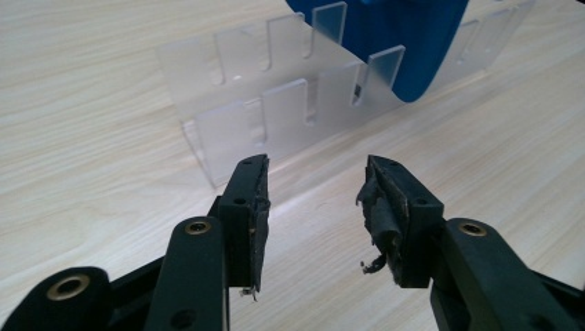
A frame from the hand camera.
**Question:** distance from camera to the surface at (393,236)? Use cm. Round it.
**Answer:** The depth is 8 cm.

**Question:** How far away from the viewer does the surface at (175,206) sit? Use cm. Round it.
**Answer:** 20 cm or so.

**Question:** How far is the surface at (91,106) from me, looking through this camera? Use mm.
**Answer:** The surface at (91,106) sits about 241 mm away.

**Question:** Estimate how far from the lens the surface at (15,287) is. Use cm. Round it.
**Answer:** The camera is 16 cm from the surface at (15,287).

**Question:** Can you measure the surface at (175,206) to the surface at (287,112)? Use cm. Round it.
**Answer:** That's roughly 10 cm.

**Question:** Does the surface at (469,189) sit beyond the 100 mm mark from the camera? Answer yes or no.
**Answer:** yes

